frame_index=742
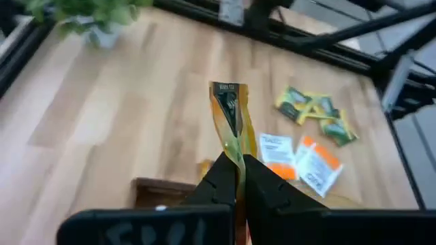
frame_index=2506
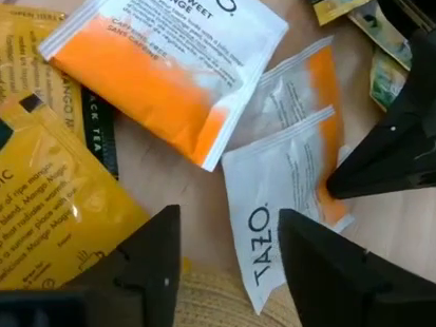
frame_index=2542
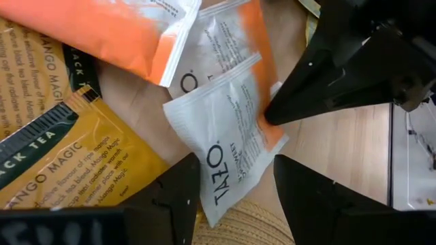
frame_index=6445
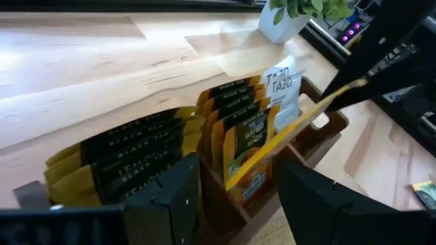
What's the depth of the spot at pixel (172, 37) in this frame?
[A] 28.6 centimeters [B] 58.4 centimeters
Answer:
A
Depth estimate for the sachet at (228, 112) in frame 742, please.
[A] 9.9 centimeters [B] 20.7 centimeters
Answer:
A
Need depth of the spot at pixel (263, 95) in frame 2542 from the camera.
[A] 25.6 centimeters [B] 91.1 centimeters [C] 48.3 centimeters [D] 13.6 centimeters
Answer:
D
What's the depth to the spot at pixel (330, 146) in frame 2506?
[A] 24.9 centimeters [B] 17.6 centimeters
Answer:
B
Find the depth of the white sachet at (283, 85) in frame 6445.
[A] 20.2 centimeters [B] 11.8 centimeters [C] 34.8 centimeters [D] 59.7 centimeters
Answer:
A
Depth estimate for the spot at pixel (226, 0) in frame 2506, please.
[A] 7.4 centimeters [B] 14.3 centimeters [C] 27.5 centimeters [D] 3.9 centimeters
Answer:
B
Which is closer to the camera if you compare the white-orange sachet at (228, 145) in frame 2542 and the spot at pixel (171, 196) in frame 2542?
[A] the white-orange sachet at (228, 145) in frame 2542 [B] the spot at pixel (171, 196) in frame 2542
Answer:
B
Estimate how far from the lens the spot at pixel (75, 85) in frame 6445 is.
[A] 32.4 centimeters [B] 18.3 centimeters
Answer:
B
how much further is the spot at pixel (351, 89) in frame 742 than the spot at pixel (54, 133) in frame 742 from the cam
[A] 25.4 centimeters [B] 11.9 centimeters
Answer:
A
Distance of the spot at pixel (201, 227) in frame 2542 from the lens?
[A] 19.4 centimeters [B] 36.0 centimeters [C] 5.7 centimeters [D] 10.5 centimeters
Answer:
D
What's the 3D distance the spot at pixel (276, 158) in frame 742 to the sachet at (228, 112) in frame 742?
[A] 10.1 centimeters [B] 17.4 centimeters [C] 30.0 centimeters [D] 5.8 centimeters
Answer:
C
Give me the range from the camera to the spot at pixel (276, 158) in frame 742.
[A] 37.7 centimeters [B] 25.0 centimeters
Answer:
A
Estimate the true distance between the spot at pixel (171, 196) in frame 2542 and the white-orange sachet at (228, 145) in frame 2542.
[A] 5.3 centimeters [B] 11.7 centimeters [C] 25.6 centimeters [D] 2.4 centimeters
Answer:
A
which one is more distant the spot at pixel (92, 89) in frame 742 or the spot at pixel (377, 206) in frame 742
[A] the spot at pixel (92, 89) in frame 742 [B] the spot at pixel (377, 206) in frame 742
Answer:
B
